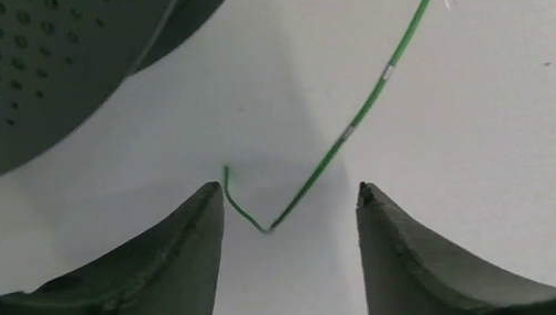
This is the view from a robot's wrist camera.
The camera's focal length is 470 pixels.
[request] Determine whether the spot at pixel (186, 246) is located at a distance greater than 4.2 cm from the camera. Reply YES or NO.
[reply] YES
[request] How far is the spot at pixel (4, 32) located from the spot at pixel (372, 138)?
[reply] 11.0 cm
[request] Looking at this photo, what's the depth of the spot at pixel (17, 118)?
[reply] 9.6 cm
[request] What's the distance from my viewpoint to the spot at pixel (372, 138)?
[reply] 15.8 cm
